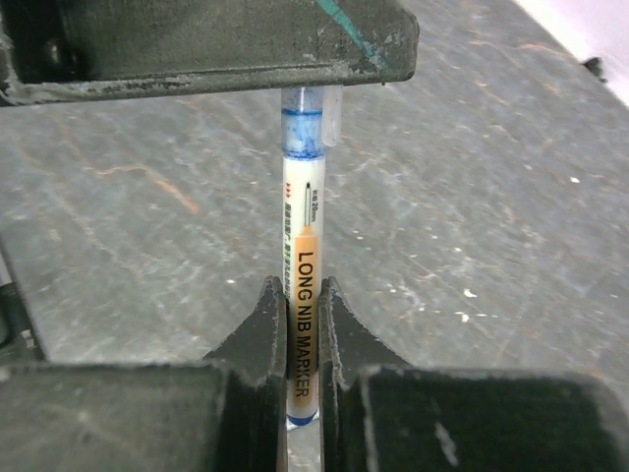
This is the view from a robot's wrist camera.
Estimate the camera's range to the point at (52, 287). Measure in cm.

~36.7 centimeters

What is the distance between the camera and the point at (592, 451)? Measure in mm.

~31 millimeters

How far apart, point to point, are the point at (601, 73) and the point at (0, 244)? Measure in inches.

~28.7 inches

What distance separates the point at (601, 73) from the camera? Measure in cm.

~56.5 centimeters

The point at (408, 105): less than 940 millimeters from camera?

Yes

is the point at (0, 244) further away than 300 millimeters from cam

Yes

